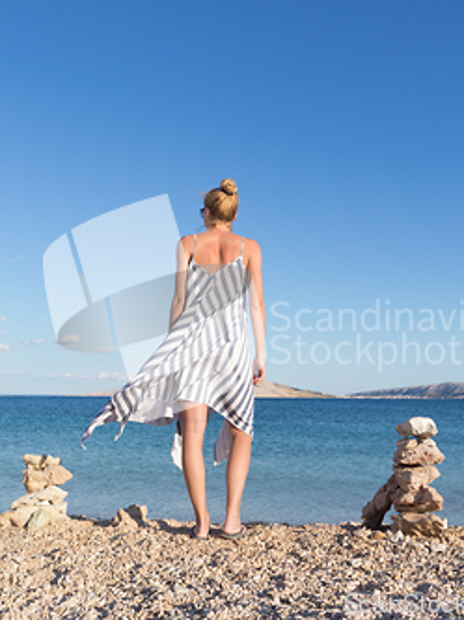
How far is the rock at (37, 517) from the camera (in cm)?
514.1
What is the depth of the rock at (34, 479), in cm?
573.0
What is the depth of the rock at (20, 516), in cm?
526.6
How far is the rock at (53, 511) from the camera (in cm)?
546.1
